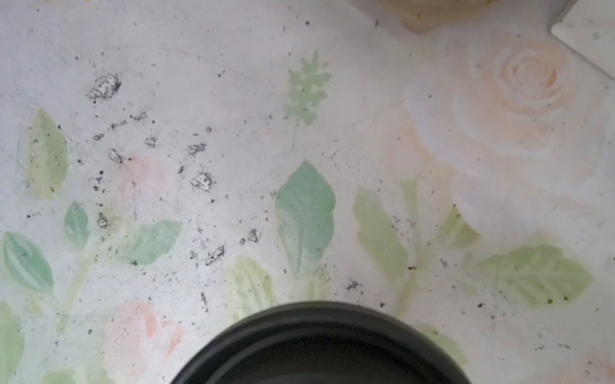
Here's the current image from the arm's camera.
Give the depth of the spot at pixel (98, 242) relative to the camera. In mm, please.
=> 213 millimeters.
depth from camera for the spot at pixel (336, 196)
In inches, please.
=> 8.3 inches.
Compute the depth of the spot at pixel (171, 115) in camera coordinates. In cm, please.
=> 22.4 centimeters.
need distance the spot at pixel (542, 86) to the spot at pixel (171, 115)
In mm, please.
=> 188 millimeters.
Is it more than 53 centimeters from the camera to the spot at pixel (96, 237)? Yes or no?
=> No.
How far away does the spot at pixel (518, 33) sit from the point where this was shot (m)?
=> 0.221 meters.
